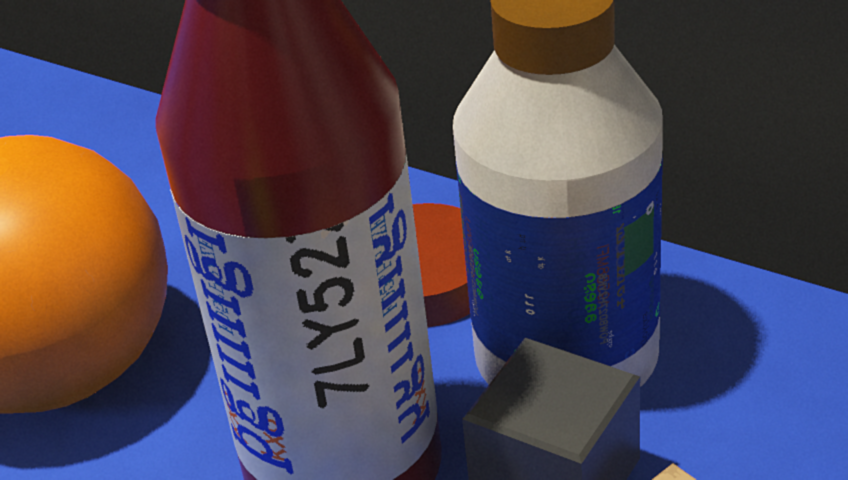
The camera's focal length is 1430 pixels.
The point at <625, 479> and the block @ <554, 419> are 3.7 cm apart.
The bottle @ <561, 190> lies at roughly 35.0 cm from the camera.
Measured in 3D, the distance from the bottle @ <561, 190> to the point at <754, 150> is 26.8 cm.
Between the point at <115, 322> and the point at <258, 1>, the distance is 13.0 cm.
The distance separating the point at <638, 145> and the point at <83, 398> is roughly 17.4 cm.
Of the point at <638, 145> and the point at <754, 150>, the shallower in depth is the point at <638, 145>.
